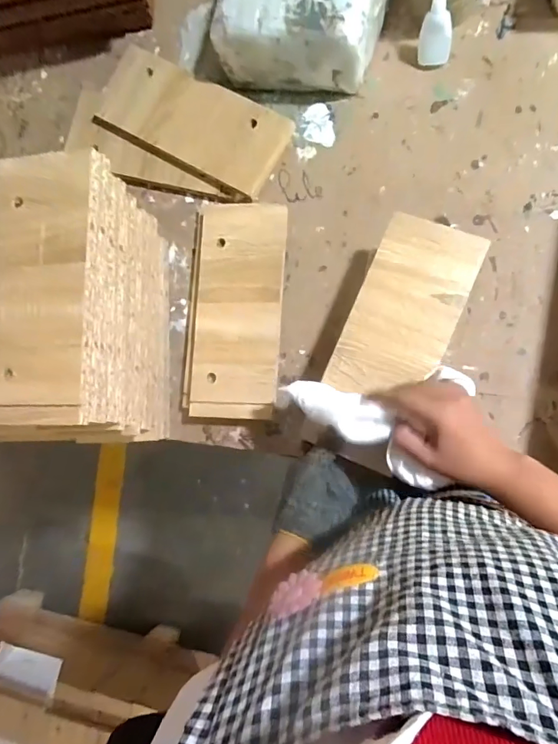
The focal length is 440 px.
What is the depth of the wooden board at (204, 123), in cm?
63.0
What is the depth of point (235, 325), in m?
0.595
